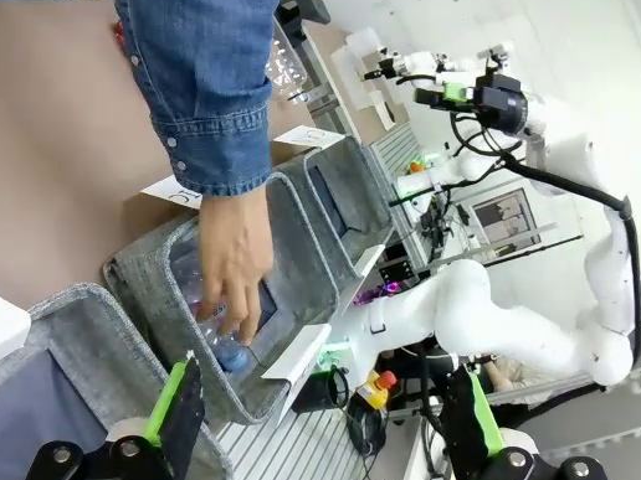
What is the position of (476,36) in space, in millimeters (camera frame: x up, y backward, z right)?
(1227, -2419, 945)

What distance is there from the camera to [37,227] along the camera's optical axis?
15.08 inches

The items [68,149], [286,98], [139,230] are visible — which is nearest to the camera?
[68,149]

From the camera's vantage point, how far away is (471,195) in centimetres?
262.1

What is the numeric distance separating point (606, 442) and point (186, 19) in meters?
3.13

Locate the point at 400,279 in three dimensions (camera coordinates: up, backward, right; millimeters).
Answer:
(-186, -2112, 381)

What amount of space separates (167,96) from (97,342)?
0.724ft

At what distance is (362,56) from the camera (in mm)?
2218

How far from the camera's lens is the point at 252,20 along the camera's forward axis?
30.9cm

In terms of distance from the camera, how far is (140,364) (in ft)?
1.14

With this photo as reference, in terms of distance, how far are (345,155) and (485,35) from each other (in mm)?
2028

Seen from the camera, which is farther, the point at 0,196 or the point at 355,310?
the point at 355,310

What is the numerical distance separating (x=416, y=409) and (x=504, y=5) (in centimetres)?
233.8

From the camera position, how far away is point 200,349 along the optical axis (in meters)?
0.41

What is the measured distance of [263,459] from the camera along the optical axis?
73.7cm

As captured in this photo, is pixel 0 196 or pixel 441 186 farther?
pixel 441 186

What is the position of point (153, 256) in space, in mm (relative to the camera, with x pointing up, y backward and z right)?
(-14, -401, -156)

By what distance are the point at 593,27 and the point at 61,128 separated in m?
2.82

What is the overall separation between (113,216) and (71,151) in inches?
3.51

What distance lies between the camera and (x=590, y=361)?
28.79 inches

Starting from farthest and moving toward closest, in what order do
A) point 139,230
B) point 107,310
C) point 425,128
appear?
point 425,128, point 139,230, point 107,310

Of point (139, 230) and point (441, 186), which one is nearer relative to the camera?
point (139, 230)

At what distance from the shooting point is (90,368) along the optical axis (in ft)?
1.20
